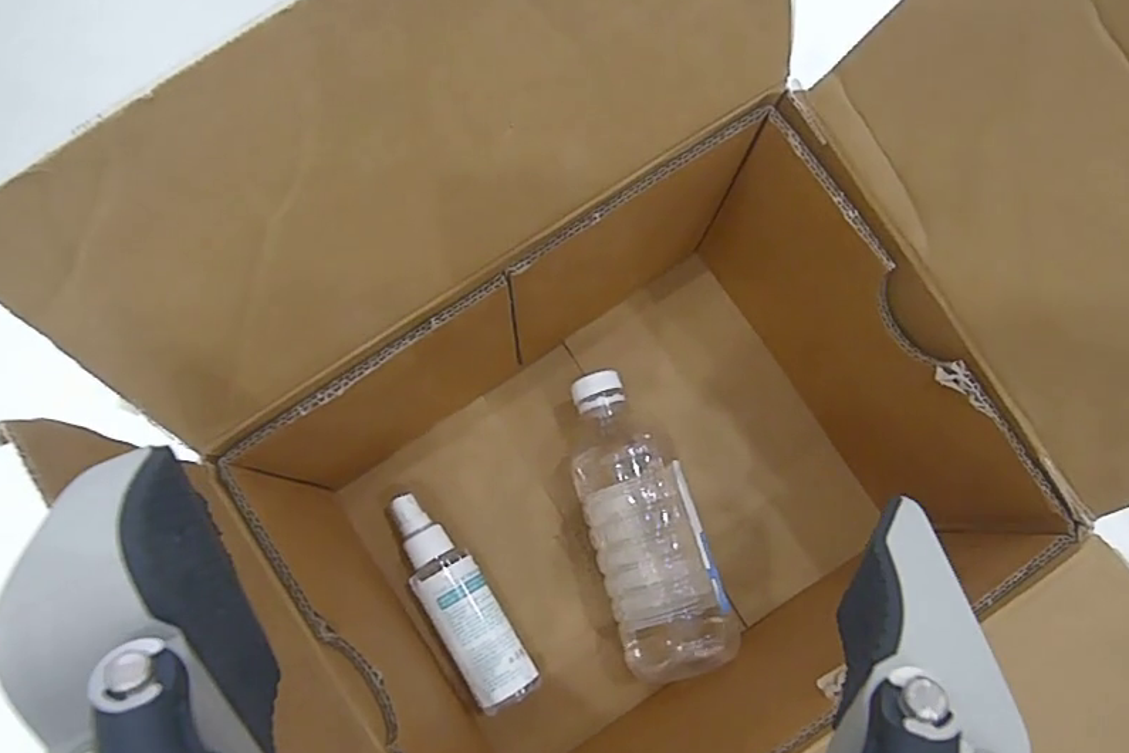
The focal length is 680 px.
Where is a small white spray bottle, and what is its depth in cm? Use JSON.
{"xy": [465, 610], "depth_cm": 39.0}
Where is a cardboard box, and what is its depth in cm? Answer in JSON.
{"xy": [862, 398], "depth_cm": 37.4}
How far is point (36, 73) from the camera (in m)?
1.104
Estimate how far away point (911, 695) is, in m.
0.083
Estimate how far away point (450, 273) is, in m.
0.278
